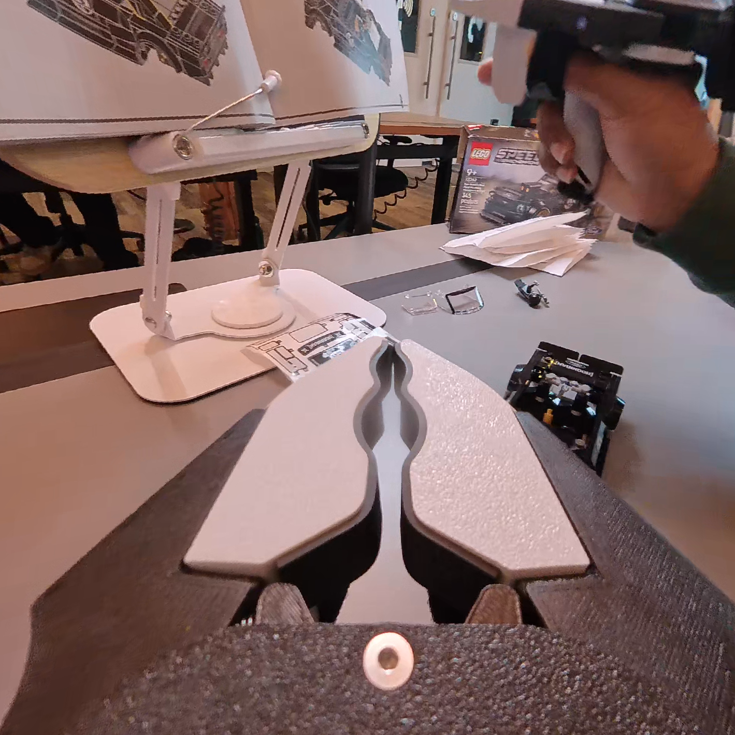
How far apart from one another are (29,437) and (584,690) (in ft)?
1.052

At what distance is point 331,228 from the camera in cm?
281.3

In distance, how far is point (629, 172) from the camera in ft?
0.839

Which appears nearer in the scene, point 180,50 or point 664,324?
point 180,50

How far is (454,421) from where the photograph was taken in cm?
9.1

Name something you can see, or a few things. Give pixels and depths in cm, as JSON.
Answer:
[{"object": "book stand", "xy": [200, 350], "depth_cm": 35.1}, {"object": "sticker sheet", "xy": [313, 346], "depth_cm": 35.5}, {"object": "grey tabletop", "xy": [33, 469], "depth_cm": 24.9}, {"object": "partly built black lego car", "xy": [569, 396], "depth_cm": 26.9}]

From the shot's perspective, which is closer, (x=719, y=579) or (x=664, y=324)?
(x=719, y=579)

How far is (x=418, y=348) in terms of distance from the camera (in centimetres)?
11.8

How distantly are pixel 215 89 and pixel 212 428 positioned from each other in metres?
0.194

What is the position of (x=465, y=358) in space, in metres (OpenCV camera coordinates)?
(0.089, -0.007, 0.362)

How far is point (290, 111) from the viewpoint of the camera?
0.284 meters

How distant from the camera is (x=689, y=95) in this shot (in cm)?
22.8

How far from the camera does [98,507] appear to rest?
228 millimetres

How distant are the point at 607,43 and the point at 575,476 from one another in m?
0.249

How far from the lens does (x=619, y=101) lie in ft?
0.763

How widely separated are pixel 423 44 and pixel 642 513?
5928mm

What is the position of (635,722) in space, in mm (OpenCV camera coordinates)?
(29, 38, 42)
